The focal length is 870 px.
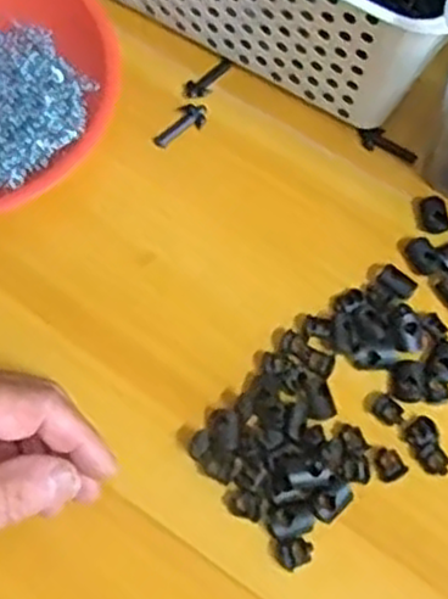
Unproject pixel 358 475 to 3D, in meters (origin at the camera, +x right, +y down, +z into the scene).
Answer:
(0.063, 0.082, 0.429)

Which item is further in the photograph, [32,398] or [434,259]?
[434,259]

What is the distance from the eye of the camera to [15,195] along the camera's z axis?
0.451 meters

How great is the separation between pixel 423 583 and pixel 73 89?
31.0cm

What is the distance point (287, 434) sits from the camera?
42.9 cm

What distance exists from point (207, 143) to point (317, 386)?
15.5cm

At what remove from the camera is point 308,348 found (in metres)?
0.451

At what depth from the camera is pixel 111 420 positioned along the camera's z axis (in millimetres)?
433

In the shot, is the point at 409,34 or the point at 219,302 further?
the point at 219,302

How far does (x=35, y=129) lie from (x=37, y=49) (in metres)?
0.062

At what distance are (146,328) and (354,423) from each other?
11.4 cm

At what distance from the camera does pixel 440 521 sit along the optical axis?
42.7 centimetres

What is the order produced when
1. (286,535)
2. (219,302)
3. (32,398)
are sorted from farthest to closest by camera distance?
(219,302) → (286,535) → (32,398)

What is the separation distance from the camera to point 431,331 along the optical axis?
45.8 centimetres

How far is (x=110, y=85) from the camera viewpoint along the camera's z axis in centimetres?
47.3

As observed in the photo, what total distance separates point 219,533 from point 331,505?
0.175 ft

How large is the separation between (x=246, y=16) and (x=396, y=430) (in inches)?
9.19

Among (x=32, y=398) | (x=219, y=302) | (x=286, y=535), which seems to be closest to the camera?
(x=32, y=398)

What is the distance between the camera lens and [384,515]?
16.68 inches

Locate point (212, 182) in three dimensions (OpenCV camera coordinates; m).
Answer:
(-0.007, -0.067, 0.491)

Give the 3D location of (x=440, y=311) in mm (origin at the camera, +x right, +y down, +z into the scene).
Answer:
(114, 5, 468)

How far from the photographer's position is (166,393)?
44.2cm

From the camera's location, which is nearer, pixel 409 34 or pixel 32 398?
pixel 32 398
